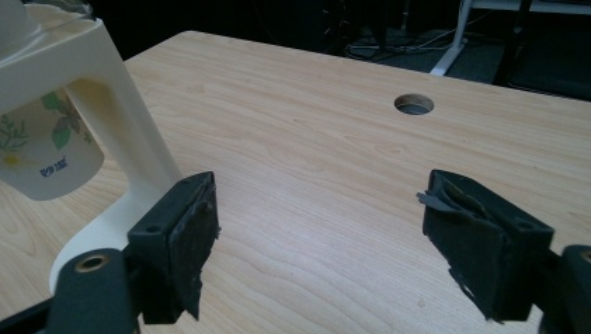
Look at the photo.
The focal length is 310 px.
Q: How far from the camera would you say the lowest cup is (inches)? Digits only.
A: 6.9
Q: I need to know: is the surface at (416, 254) nearer the camera than the surface at (497, 142) is? (Y/N)
A: Y
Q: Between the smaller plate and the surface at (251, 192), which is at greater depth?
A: can't see any smaller plate
